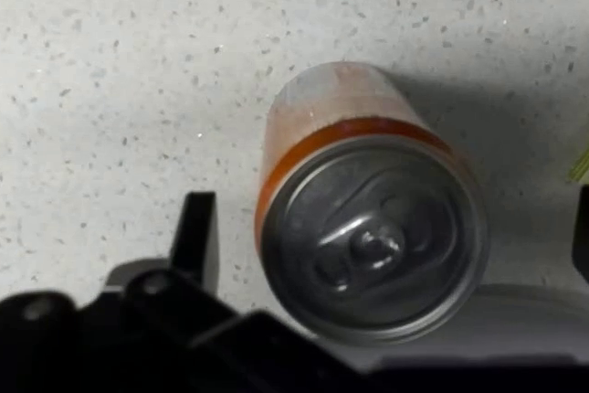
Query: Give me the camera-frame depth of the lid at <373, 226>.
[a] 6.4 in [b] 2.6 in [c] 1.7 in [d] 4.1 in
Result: [a] 6.4 in
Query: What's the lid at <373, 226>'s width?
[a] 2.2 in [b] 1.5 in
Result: [a] 2.2 in
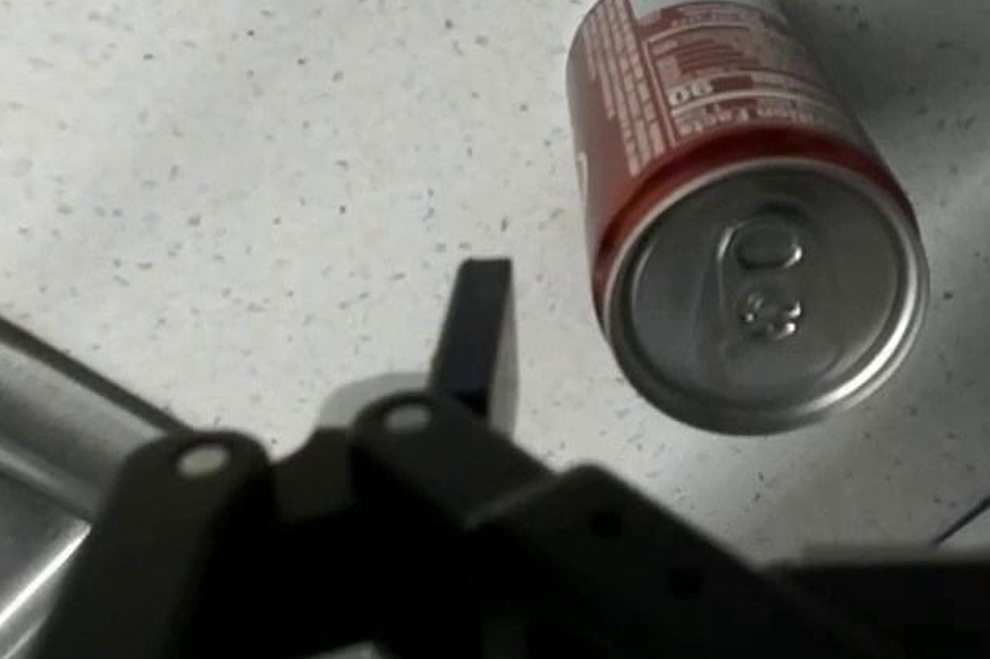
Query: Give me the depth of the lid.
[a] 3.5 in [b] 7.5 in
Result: [b] 7.5 in
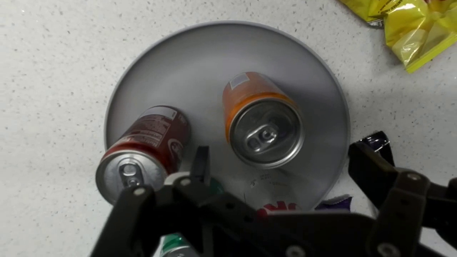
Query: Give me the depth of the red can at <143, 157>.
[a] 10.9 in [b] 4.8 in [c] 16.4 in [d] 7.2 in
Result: [d] 7.2 in
